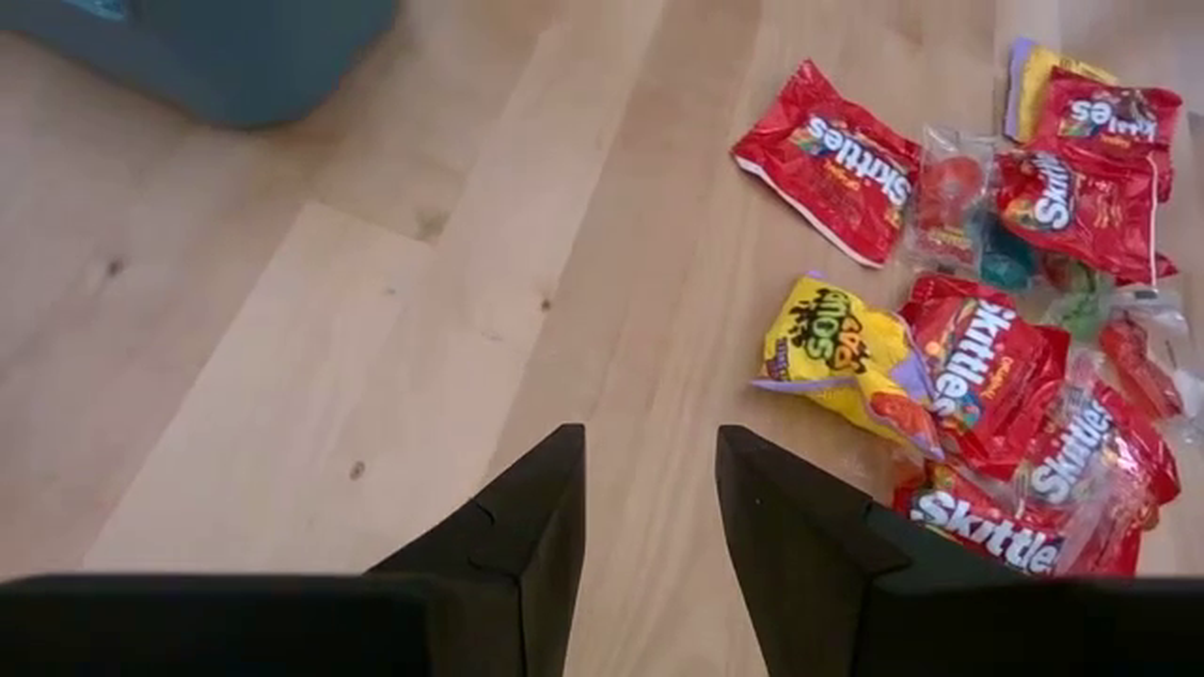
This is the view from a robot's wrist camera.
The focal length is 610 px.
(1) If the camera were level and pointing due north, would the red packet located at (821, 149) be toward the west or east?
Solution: East.
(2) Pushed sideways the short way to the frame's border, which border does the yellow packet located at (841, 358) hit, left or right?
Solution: Right.
